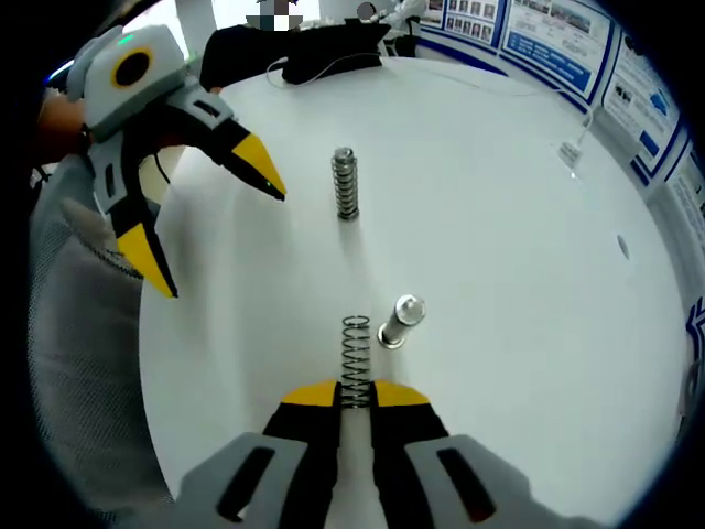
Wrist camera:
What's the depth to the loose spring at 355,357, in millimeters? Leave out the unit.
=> 129
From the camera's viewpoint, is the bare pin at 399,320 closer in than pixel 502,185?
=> Yes
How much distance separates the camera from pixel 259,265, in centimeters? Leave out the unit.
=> 15.7
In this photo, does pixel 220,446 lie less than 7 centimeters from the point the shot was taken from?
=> No
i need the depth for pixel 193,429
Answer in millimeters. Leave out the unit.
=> 104
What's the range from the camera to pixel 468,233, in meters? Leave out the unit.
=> 0.166
